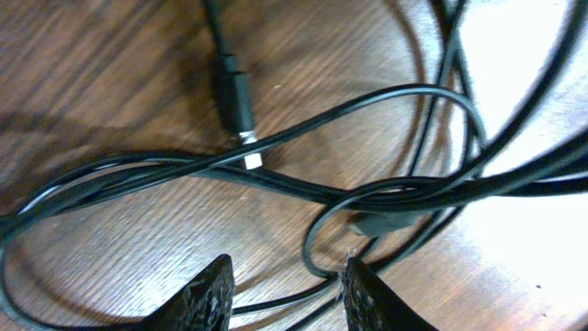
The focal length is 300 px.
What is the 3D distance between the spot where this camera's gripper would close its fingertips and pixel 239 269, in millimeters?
38

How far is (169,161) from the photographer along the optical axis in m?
0.099

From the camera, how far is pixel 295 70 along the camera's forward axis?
3.94 inches

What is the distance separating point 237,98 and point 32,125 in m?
0.060

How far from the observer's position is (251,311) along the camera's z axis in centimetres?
13.3

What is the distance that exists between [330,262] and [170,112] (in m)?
0.092

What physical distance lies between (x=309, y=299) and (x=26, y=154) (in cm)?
12.1

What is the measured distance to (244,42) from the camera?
93mm

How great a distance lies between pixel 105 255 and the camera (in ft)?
0.352

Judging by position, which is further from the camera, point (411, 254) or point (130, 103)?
point (411, 254)

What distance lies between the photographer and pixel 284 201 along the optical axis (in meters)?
0.118

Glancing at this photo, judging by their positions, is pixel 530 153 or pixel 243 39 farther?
pixel 530 153

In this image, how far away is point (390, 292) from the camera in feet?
0.230

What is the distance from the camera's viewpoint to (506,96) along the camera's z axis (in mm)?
126

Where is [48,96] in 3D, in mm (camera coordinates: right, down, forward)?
(-71, -20, 85)

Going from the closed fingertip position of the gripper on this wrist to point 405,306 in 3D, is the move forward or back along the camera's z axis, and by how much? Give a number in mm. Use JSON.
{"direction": "back", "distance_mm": 31}

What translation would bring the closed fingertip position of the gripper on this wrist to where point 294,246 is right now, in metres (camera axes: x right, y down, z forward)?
(0.001, 0.001, 0.032)

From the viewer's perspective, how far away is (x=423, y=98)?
0.382 feet

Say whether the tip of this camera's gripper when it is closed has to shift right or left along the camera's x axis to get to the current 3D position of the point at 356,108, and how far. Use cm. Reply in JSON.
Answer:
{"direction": "right", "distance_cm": 2.3}

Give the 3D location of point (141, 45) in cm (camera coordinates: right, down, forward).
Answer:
(-4.5, -3.5, 8.6)

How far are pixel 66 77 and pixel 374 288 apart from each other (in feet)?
0.334

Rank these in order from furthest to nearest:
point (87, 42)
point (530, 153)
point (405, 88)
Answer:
1. point (530, 153)
2. point (405, 88)
3. point (87, 42)

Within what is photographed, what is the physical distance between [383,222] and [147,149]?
0.317ft

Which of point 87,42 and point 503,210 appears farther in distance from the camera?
point 503,210

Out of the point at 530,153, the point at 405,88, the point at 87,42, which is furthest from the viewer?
the point at 530,153

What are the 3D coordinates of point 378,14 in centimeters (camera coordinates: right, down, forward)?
(2.8, -5.1, 10.0)

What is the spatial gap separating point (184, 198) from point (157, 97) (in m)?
0.036
